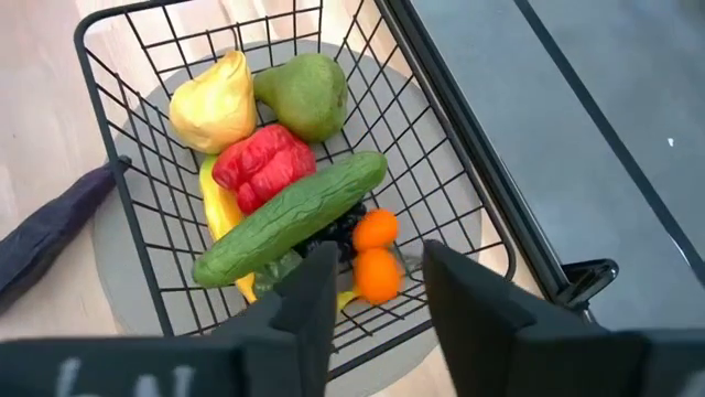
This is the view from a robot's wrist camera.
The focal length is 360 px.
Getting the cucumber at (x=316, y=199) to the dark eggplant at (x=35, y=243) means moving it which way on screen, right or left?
Left
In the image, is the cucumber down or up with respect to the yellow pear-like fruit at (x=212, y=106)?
Down
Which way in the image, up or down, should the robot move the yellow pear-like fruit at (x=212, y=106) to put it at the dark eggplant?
Down
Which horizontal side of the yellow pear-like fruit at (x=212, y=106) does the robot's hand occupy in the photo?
Right
